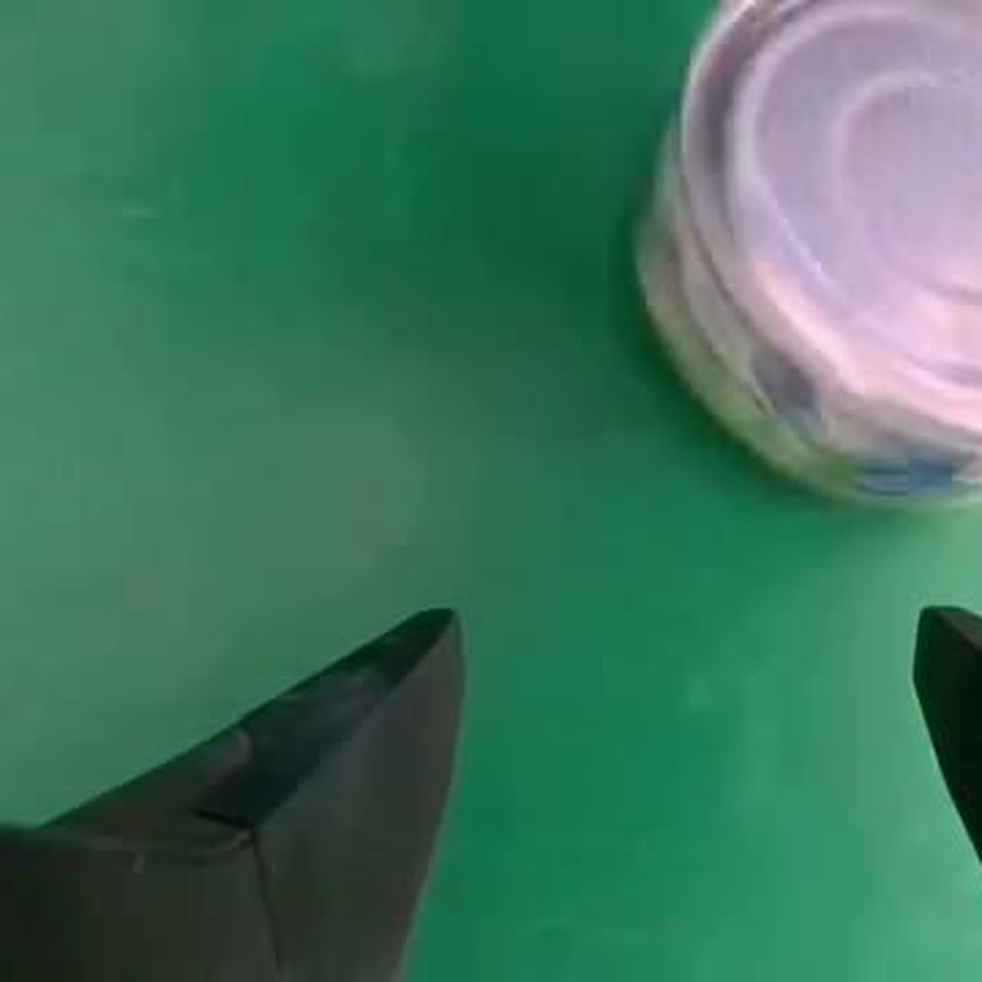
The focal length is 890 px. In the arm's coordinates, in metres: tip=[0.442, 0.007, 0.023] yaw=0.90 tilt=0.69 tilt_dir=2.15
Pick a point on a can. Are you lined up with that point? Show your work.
Can: pixel (945, 246)
Spot straight below the gripper: (644, 662)
Offset right in the image ≈ 0.032 m
Offset up in the image ≈ 0.053 m
Image right, in the arm's axes = (cos(yaw), sin(yaw)) = (cos(0.90), sin(0.90)) = (0.622, 0.783)
Image up, in the arm's axes = (-sin(yaw), cos(yaw)) = (-0.783, 0.622)
Move = offset right * image right + offset up * image up = 0.032 * (0.622, 0.783) + 0.053 * (-0.783, 0.622) = (-0.022, 0.058) m
Target = tip + move = (0.442, 0.007) + (-0.022, 0.058) = (0.420, 0.065) m
Distance to move = sqrt((-0.022)^2 + 0.058^2) = 0.062 m
Lined up (within 0.02 m)? 0.062 >= 0.02, so no
